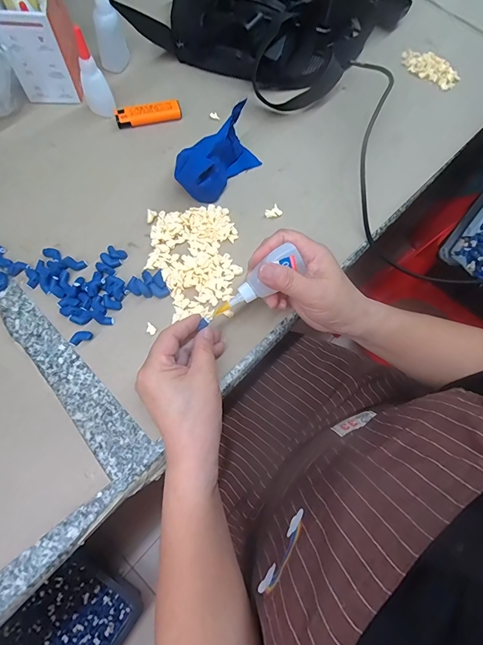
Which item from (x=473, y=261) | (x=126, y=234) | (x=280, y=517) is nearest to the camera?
(x=280, y=517)

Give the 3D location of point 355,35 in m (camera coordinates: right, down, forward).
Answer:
(0.163, -0.409, 0.490)

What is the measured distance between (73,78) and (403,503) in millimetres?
543

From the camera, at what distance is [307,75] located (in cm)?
45.6

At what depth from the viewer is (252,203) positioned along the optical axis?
0.399 metres

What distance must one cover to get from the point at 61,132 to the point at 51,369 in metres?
0.298

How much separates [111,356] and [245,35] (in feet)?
1.444

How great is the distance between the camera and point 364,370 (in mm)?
432

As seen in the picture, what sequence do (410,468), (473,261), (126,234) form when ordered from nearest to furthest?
(410,468)
(126,234)
(473,261)

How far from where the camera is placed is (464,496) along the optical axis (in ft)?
0.613

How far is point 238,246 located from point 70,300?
0.604 feet

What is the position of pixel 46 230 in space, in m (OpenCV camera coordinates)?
(-0.213, -0.100, 0.376)

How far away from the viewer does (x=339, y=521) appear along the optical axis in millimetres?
227

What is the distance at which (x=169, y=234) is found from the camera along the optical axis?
0.377 meters

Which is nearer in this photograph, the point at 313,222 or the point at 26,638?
the point at 313,222

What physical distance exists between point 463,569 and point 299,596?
0.337ft

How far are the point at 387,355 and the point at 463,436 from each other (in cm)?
13.4

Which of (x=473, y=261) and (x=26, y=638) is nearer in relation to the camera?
(x=473, y=261)

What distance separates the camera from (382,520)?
207 millimetres

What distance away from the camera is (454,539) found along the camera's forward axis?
0.174m

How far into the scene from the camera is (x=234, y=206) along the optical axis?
1.304 feet

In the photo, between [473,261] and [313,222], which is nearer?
[313,222]

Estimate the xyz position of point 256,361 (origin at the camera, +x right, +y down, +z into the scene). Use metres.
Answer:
(0.015, 0.039, 0.345)
